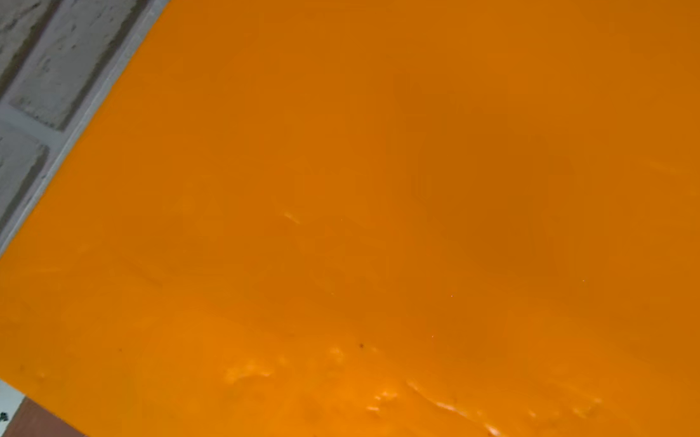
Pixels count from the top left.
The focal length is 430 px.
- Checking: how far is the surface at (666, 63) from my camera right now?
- 143 mm.
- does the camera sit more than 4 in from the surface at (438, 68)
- Yes.
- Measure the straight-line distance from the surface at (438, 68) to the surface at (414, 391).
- 107 mm.
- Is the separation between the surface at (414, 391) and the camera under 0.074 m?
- No.
